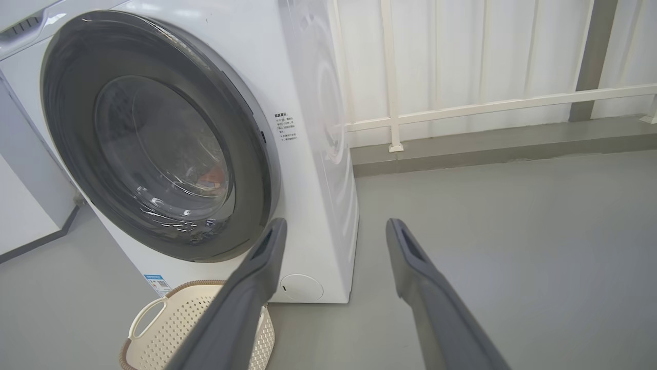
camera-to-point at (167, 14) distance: 342 millimetres
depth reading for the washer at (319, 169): 434 millimetres
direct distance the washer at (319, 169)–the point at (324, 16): 336 millimetres
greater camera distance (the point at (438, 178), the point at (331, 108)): the point at (438, 178)
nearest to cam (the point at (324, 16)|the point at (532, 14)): the point at (324, 16)
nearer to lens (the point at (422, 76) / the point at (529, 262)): the point at (529, 262)
